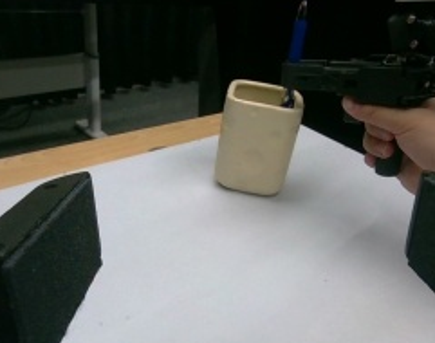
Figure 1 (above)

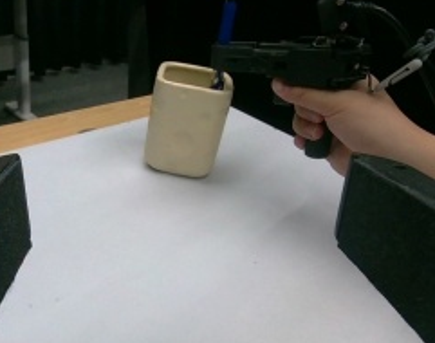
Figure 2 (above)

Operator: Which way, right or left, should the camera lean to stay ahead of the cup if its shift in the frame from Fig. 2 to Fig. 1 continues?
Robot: Right.
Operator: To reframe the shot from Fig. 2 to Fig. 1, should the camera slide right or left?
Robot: Left.
